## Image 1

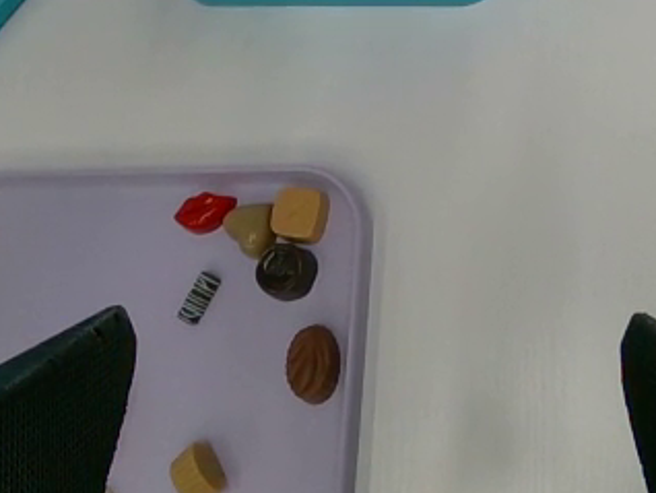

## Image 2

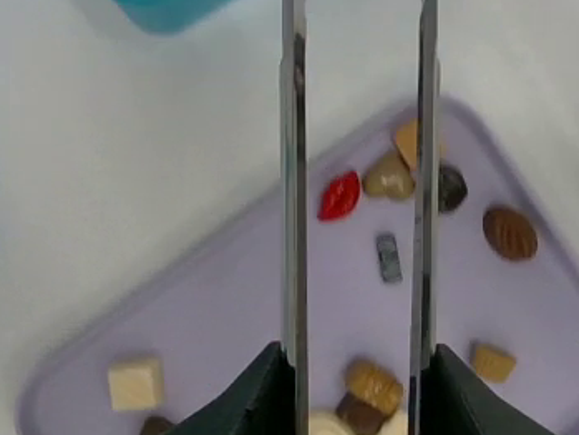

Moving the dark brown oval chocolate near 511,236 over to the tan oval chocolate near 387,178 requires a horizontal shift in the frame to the left.
